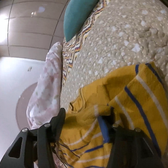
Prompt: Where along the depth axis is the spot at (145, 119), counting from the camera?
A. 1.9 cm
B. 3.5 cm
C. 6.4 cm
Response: C

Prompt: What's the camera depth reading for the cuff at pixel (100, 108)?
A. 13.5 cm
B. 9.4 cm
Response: B

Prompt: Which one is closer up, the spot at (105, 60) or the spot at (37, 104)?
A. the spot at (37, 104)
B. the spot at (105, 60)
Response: B

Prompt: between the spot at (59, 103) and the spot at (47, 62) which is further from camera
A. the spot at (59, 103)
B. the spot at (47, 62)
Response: B

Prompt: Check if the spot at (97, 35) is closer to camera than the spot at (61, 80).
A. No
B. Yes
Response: B

